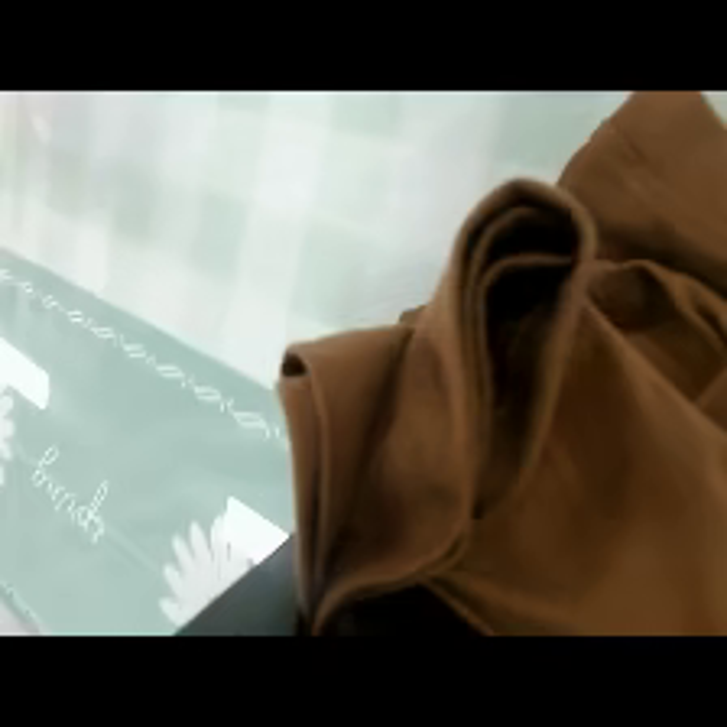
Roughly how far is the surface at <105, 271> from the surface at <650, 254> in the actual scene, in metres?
0.315

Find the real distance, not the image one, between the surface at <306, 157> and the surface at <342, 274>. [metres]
0.053

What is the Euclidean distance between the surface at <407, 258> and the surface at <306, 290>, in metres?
0.055

